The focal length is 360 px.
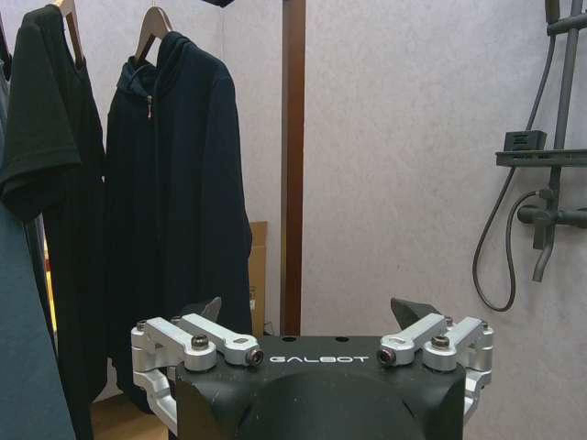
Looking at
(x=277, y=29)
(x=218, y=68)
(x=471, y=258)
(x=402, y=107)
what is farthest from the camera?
(x=277, y=29)

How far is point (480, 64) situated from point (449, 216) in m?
0.538

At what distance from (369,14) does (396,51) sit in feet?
0.799

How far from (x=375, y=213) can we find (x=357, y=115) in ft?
1.486

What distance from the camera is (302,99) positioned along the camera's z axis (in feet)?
2.347

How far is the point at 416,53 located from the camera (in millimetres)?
1394

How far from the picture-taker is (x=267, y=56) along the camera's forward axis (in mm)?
2110

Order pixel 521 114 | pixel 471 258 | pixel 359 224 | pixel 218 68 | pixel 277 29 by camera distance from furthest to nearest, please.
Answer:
pixel 277 29, pixel 359 224, pixel 471 258, pixel 521 114, pixel 218 68

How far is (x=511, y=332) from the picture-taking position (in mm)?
1203

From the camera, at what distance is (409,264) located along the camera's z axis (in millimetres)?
1478

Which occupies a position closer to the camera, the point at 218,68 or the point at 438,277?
the point at 218,68

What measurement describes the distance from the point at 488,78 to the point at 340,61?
69.9 centimetres

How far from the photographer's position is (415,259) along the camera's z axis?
1.455 meters

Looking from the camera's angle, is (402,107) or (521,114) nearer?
(521,114)

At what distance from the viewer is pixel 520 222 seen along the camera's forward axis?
1.156 m

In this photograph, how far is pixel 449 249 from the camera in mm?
1346

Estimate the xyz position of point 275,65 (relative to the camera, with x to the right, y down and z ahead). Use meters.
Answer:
(-0.079, -0.882, 2.011)

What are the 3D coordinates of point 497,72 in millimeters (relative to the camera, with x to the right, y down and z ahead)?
(692, -498, 1185)

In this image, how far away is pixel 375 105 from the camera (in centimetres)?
155.4

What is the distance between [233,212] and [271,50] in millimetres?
1851

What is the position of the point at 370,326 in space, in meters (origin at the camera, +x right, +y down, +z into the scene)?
(0.370, 0.482, 1.650)

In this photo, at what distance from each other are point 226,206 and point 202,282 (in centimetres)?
11.7

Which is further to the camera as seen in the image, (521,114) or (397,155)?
(397,155)
